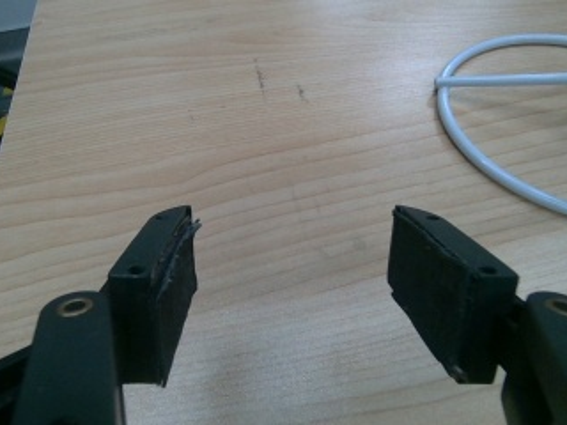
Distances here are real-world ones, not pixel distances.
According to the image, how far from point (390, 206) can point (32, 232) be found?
0.161m

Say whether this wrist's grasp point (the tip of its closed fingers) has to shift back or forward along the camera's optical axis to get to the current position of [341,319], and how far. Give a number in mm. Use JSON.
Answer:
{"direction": "forward", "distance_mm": 31}

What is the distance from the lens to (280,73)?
0.746ft

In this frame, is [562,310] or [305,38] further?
[305,38]

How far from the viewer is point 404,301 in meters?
0.101

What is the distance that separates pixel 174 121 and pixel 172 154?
0.082ft

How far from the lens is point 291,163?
18.7 cm

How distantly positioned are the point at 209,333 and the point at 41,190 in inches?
4.43

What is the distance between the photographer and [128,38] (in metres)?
0.250

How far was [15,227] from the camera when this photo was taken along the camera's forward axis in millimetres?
165

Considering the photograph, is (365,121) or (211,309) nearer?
(211,309)

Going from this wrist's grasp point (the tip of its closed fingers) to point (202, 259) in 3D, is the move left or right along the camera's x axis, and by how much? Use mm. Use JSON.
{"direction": "left", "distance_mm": 34}

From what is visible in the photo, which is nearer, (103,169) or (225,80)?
(103,169)

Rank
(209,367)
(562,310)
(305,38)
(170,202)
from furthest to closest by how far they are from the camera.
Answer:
(305,38) → (170,202) → (209,367) → (562,310)

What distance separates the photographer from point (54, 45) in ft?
0.809

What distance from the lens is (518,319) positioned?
0.072 metres

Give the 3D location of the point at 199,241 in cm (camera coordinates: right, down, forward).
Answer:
(-3.6, 1.3, 16.2)

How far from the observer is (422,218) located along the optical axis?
0.096 meters

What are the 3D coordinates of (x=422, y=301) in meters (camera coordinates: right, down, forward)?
(0.032, 0.021, 0.091)

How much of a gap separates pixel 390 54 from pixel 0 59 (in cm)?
143.8

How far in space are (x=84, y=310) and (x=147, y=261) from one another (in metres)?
0.015

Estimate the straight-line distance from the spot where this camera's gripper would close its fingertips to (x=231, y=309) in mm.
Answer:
49

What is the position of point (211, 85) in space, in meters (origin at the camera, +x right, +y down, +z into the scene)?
(-0.042, -0.074, 0.221)

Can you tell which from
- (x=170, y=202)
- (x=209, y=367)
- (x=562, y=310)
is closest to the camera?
(x=562, y=310)

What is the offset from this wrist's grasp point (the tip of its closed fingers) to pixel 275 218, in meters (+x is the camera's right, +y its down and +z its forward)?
(-0.004, -0.004, 0.056)

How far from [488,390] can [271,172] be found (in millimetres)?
119

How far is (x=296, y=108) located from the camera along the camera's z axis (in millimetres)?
210
